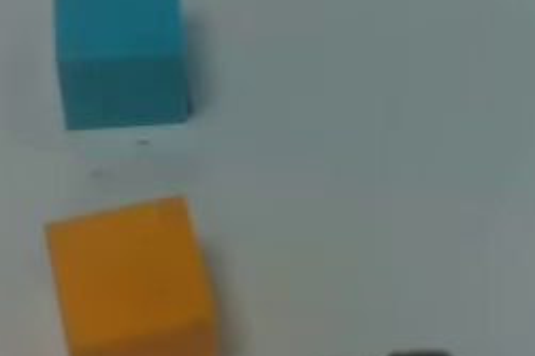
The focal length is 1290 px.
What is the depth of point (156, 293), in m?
0.357
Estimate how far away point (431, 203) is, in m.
0.433
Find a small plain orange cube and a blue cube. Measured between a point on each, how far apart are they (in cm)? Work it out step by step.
Small plain orange cube: at (137, 303), depth ≈ 35.4 cm
Blue cube: at (118, 9), depth ≈ 42.1 cm
Offset across the image ≈ 8.6 cm
Depth offset = 42.1 - 35.4 = 6.7 cm
Distance = √(offset across the image² + depth offset²) = √(8.6² + 6.7²) = 10.9 cm
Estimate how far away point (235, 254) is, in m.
0.414
